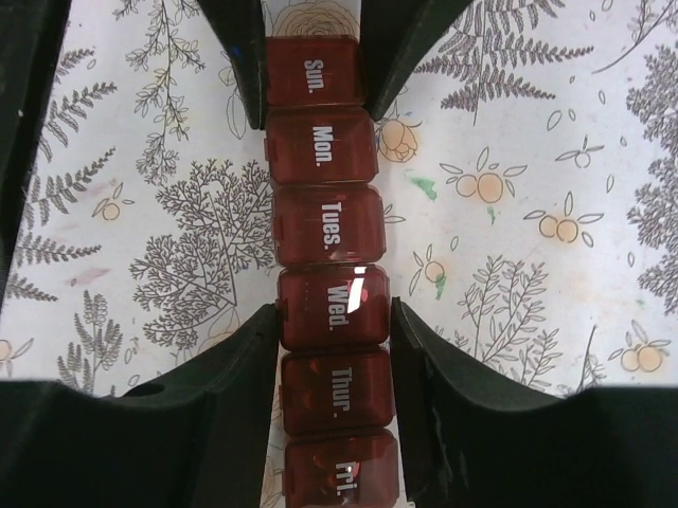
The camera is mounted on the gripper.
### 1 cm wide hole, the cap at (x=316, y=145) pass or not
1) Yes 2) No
2

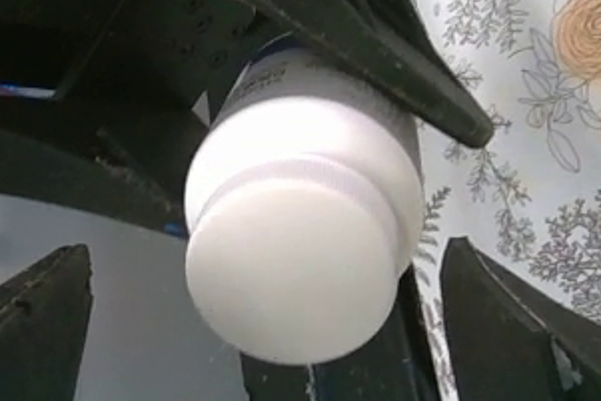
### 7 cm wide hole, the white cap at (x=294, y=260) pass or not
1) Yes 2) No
1

